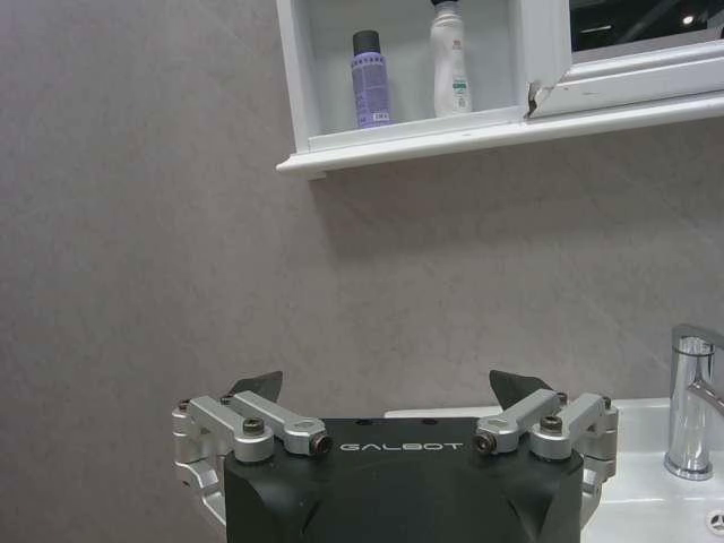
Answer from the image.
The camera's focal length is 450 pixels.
Between the spot at pixel column 602, row 242 and the spot at pixel column 146, row 436, which is nearer the lens?
Answer: The spot at pixel column 602, row 242.
What's the distance from my viewpoint to the spot at pixel column 295, row 223, in mm? A rough figure will do.
Answer: Roughly 646 mm.
What distance is the spot at pixel column 120, row 441 from the camera at, in mm? A rough figure will do.
Answer: Roughly 782 mm.
